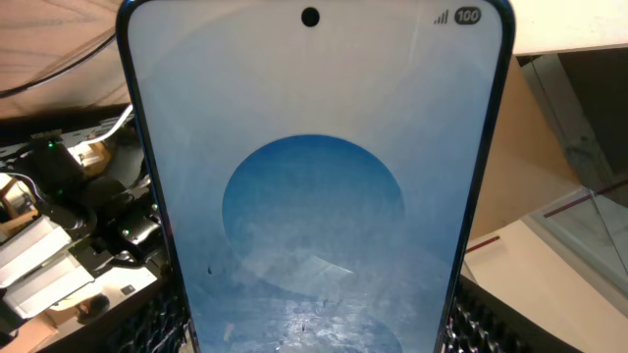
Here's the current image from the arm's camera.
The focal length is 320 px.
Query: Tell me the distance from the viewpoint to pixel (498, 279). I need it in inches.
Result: The camera is 99.7 inches from pixel (498, 279).
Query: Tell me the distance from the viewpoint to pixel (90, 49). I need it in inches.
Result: The camera is 13.7 inches from pixel (90, 49).
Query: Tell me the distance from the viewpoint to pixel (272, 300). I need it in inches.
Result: The camera is 3.5 inches from pixel (272, 300).
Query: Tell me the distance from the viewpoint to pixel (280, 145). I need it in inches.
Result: The camera is 2.8 inches from pixel (280, 145).
